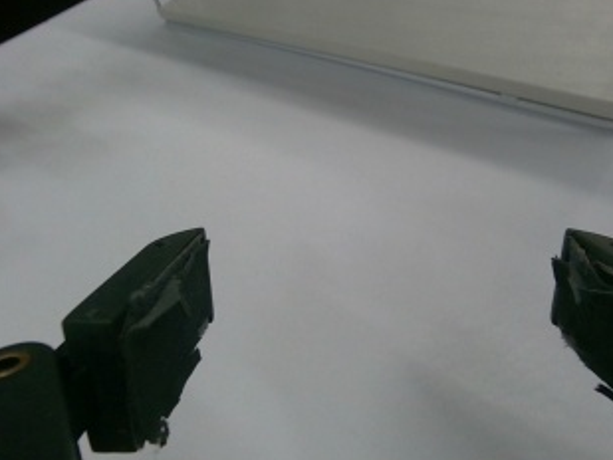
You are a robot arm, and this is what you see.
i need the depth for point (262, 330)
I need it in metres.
0.181 m
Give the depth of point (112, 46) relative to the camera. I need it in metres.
0.407 m
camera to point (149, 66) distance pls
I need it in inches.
14.3 in
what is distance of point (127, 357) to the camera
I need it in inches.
2.6 in
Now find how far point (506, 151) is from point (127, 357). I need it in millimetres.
197 mm
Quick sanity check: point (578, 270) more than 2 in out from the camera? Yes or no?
yes
